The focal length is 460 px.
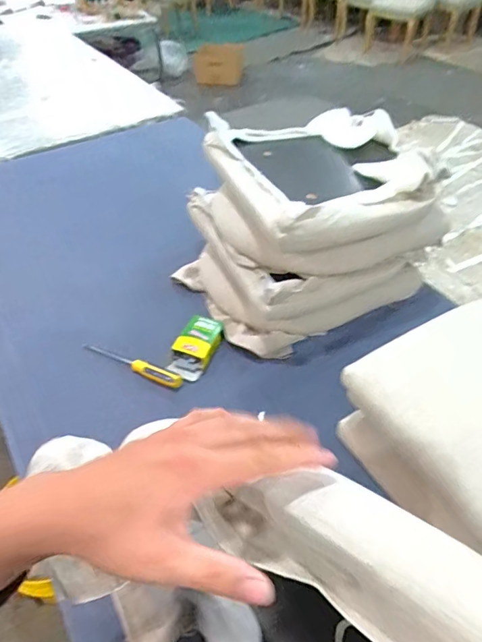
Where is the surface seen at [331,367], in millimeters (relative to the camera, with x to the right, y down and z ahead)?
(188, 97, 958)

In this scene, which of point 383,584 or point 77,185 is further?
point 77,185

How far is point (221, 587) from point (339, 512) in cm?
9.0

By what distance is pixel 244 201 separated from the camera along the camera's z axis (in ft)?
3.218

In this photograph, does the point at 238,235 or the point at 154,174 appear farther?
the point at 154,174

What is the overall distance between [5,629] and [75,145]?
5.196 feet

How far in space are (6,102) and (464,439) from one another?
7.583 feet

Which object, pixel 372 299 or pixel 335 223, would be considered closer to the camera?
pixel 335 223

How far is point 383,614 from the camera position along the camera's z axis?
286 mm

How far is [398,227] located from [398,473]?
496 millimetres

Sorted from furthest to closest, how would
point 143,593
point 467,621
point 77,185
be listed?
point 77,185 > point 143,593 > point 467,621

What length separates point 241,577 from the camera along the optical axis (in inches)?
10.13

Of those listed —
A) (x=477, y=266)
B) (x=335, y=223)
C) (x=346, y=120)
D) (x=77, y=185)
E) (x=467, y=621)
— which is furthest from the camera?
(x=477, y=266)

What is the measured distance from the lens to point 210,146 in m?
1.062

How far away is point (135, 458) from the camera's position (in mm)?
307

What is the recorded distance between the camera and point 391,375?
2.316ft

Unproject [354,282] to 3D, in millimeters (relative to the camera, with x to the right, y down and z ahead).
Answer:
(240, -81, 973)

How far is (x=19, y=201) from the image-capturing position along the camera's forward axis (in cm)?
147.7

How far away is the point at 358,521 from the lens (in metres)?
0.296

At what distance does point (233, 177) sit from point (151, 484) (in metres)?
0.853

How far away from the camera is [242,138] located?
1.101 m

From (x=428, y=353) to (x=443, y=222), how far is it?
0.451 metres

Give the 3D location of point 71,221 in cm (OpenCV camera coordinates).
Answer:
(-53.4, -31.4, 144.8)
